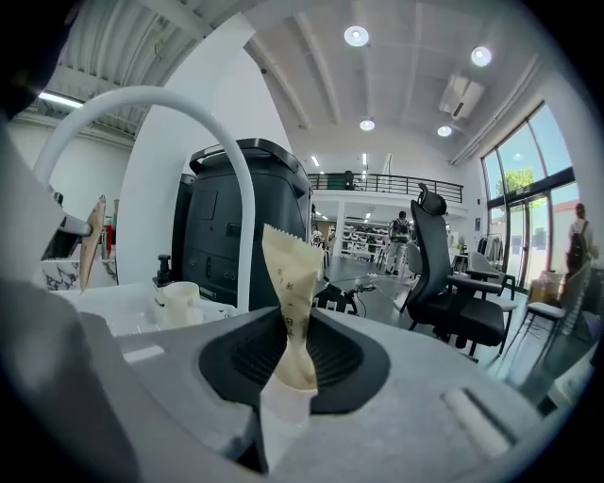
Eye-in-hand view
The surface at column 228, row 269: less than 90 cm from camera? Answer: Yes.
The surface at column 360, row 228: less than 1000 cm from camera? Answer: Yes.
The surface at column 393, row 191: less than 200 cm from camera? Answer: No.
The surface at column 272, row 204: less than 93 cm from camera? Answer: Yes.
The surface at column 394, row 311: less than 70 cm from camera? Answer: No.
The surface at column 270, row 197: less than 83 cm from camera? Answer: Yes.
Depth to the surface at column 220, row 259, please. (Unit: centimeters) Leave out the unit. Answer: 47.6
